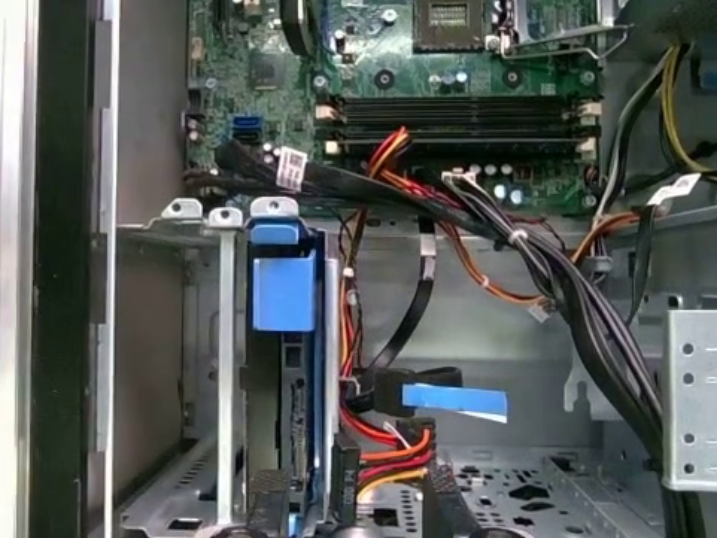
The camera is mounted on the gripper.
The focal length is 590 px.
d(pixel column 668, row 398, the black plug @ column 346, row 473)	11.3 cm
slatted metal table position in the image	not in frame
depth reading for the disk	21.6 cm
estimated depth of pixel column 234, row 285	21.5 cm
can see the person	nope
